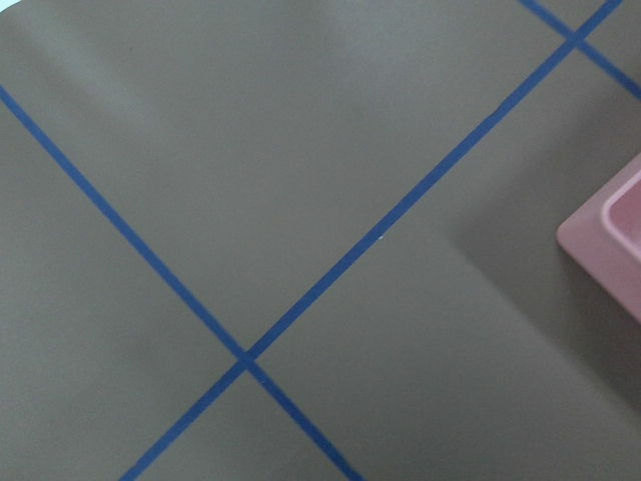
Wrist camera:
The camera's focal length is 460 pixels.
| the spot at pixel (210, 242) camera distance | 41.1 cm |
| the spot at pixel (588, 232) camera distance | 31.8 cm |
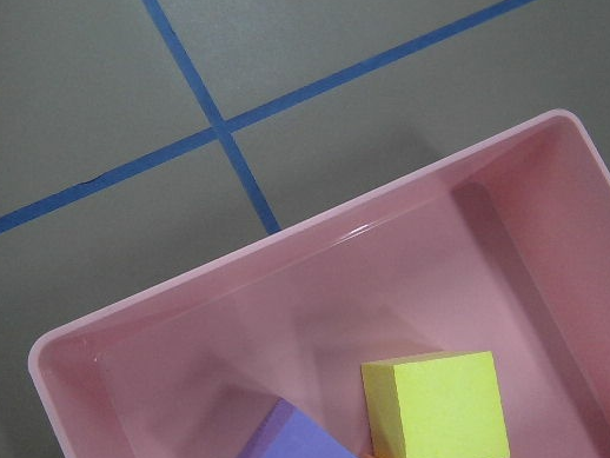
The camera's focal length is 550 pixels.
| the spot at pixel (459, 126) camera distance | 42.6 cm |
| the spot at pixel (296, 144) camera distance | 39.8 cm |
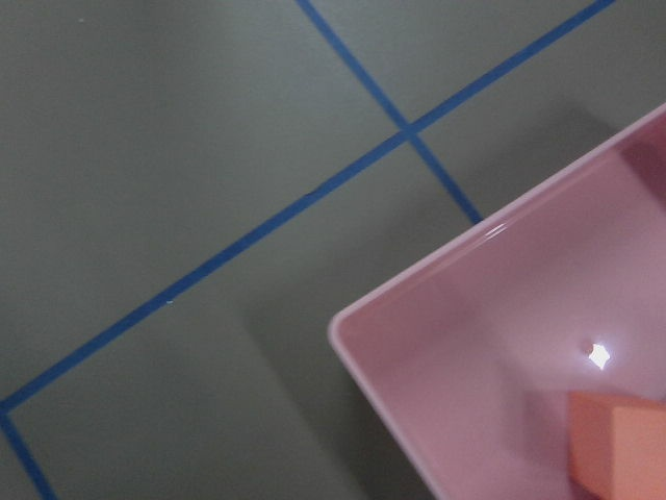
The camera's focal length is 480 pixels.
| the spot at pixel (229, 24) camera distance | 42.1 cm |
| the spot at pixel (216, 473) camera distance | 36.8 cm |
